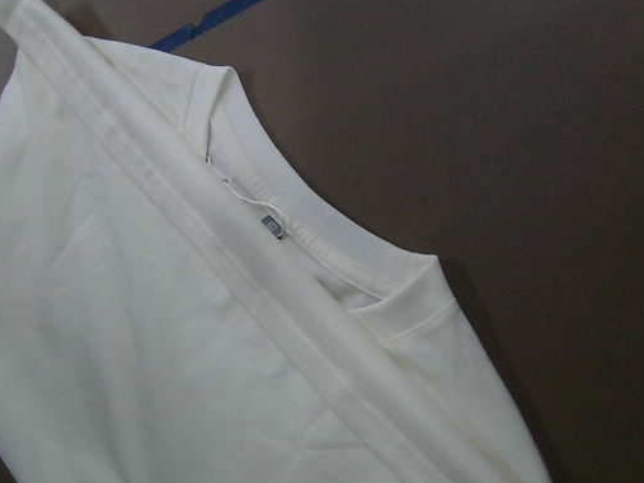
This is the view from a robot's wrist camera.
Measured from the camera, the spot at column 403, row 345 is 30.4 centimetres away.
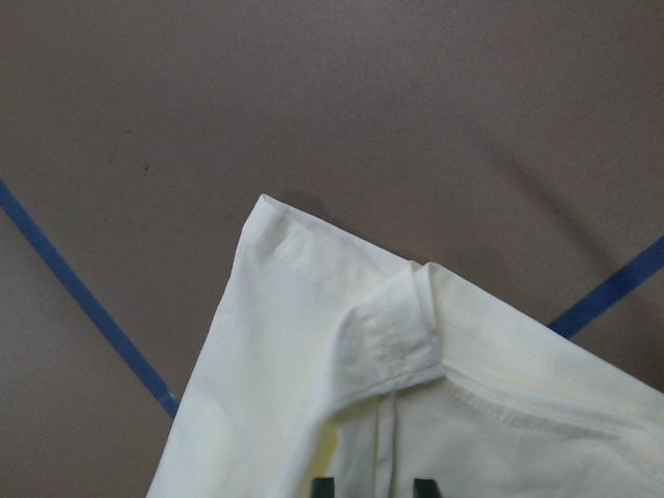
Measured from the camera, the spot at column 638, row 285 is 19.7 centimetres away.
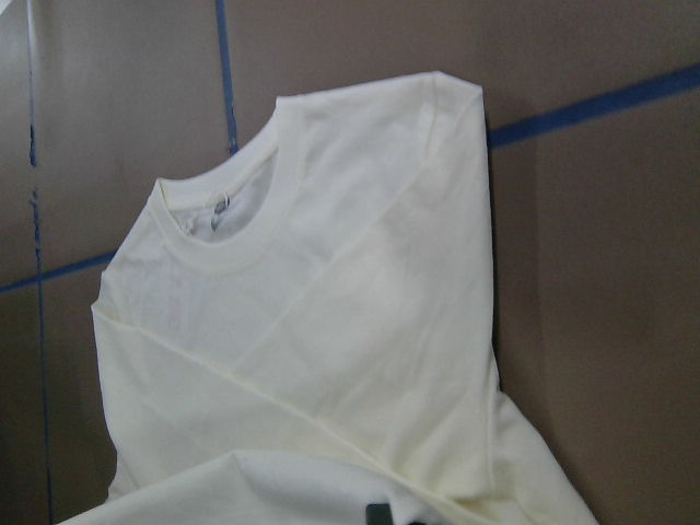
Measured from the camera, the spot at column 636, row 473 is 23.0 centimetres away.
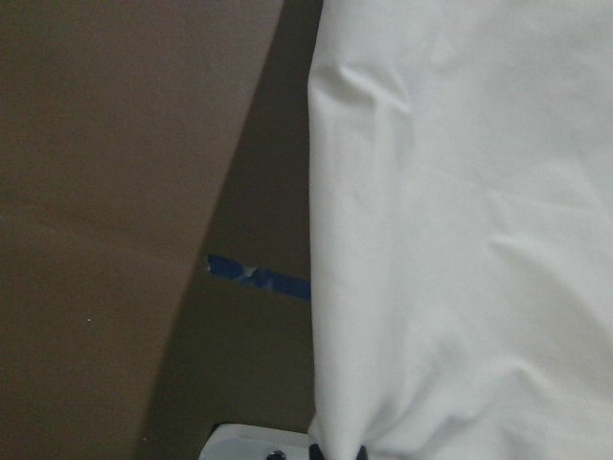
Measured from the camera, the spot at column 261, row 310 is 23.6 centimetres away.
